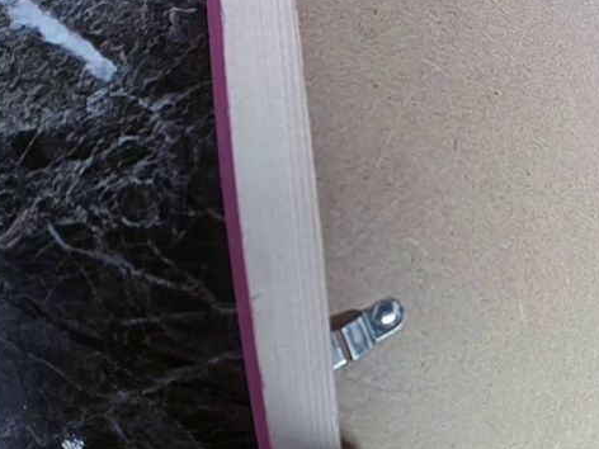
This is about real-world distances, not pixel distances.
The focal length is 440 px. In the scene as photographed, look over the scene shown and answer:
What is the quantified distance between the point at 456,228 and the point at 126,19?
90mm

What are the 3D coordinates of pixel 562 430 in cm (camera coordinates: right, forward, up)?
(9.2, 12.0, -7.0)

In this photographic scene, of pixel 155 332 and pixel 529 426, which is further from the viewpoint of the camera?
pixel 529 426

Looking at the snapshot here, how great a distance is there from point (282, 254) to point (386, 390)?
0.145ft

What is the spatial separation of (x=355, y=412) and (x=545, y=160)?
87mm

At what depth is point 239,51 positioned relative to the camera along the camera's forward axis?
0.081 metres

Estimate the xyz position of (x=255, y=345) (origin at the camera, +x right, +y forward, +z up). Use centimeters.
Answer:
(-0.9, 8.2, -2.4)

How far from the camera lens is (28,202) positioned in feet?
0.256

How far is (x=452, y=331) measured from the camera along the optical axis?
10.3cm

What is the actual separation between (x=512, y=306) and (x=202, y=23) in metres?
0.105

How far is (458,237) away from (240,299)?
0.181 ft

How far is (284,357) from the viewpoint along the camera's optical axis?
8.4 centimetres

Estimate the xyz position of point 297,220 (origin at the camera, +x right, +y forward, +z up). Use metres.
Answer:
(0.000, 0.085, 0.001)

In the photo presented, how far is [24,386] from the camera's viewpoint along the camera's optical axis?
0.079 metres

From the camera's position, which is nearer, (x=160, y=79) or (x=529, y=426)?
(x=160, y=79)

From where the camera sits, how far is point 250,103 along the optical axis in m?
0.082

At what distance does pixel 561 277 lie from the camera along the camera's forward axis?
0.114 meters

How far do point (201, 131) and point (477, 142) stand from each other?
0.222 feet

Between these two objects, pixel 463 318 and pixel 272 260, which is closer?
pixel 272 260

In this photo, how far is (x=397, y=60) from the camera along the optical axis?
0.317 ft

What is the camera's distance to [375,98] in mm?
95
